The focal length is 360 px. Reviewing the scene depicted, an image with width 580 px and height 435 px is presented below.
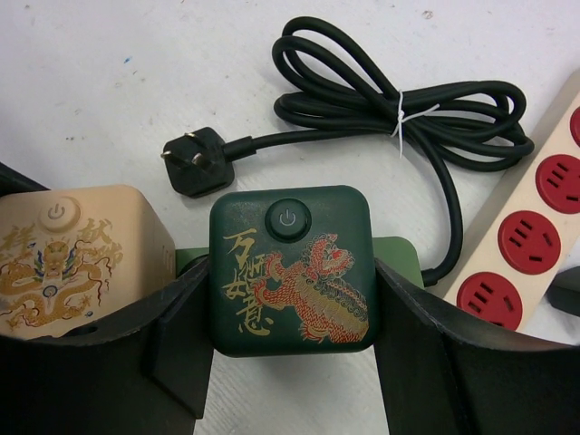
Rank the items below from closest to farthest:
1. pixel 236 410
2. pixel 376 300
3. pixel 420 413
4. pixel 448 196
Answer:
pixel 420 413 → pixel 376 300 → pixel 236 410 → pixel 448 196

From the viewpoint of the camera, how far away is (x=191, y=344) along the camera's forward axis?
0.347ft

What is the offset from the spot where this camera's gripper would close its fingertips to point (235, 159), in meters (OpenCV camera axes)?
(-0.034, -0.054, 0.056)

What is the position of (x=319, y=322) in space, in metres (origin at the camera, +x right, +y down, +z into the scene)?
(0.007, 0.031, 0.113)

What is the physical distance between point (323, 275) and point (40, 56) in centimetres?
24.9

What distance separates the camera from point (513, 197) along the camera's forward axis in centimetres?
20.7

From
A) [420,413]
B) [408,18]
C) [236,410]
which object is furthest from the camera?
[408,18]

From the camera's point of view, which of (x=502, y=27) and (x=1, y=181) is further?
(x=502, y=27)

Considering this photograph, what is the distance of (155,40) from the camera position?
0.240 metres

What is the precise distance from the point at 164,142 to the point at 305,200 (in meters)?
0.144

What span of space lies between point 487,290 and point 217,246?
0.154m

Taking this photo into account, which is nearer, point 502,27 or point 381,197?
point 381,197

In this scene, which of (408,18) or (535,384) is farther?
(408,18)

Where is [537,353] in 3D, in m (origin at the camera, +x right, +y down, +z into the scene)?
(0.030, 0.016, 0.044)

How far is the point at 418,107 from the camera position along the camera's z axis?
21.5 cm

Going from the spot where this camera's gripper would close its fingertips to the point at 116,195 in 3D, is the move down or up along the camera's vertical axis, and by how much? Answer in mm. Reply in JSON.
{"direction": "up", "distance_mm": 28}

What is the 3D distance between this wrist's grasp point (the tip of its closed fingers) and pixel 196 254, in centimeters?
7.5

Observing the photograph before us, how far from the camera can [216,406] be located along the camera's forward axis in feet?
0.653

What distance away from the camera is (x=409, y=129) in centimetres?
22.1

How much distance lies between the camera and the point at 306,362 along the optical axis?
0.206 meters

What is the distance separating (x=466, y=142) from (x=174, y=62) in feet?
0.651

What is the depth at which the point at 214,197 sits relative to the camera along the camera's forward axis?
8.74 inches

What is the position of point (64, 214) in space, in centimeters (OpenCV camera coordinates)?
(-8.2, -0.3, 12.5)

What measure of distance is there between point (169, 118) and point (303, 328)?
0.177m

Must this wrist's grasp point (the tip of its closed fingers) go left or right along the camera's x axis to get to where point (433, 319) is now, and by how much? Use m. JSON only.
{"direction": "right", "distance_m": 0.033}

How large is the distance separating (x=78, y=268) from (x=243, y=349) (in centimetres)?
6.3

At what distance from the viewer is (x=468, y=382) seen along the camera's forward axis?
60 mm
